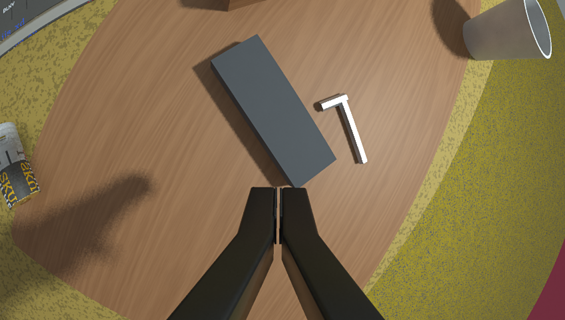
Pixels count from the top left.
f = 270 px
What's the distance from my viewpoint to point x=146, y=291? [cm] A rough figure will do. Reply in plain English.

Relative to the camera, point x=146, y=291 sits at a depth of 19 cm.

Where along the depth axis is the battery at x=15, y=169, counting from the camera? [cm] A rough figure will do. Reply in plain English.

Measured from the camera, the battery at x=15, y=169 is 13 cm away.

Depth to the block at x=273, y=111, please. [cm] A rough figure will do. Reply in plain English.

The distance between the lens and the block at x=273, y=111 is 18 cm.

quick check: point x=380, y=291 or point x=134, y=139 closer to cam? Reply in plain English.

Between point x=380, y=291 and point x=134, y=139, the one more in the foreground is point x=134, y=139.

What is the distance between the camera and point x=428, y=277? [cm] A rough figure will do. Reply in plain English.

The range from the camera to point x=428, y=277 is 133 cm.

How far does the hex key at x=348, y=121 lie from the point of view of this shot? [cm] A rough figure will do. Reply in plain English.

The camera is separated from the hex key at x=348, y=121 by 22 cm.

